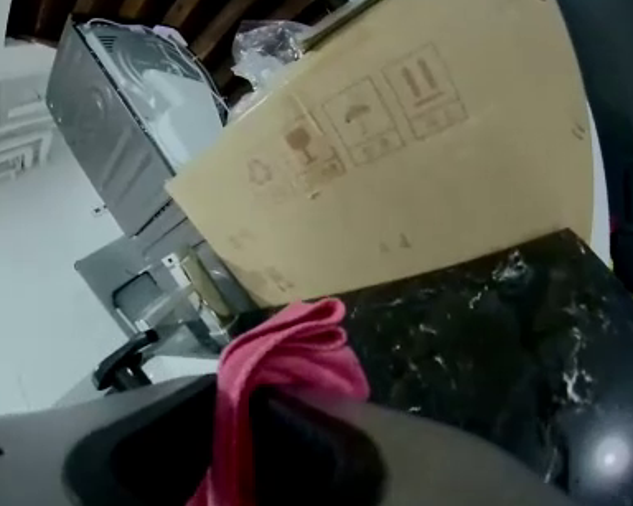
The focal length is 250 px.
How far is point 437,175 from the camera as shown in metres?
0.238

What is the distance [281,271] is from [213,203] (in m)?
0.139

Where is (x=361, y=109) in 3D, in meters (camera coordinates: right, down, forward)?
(0.046, -0.126, 0.214)

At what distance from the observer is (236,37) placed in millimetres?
328

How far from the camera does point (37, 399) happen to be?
948 mm

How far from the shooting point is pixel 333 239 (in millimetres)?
310

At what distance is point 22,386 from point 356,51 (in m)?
2.594

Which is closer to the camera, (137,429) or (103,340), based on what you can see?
(137,429)

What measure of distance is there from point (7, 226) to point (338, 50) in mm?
2714

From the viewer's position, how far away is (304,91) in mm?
212

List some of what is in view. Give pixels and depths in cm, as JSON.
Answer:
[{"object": "cloth", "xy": [274, 361], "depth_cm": 9.7}]

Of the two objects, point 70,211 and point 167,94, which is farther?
point 70,211

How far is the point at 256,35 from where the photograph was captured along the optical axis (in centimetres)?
32.5

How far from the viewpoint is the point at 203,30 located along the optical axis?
4.083 ft

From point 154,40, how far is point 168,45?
0.243ft

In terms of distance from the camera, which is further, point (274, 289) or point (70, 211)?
point (70, 211)

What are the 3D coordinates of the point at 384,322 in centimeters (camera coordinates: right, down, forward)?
(7.3, 7.1, 26.6)

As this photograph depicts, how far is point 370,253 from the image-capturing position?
0.310 m
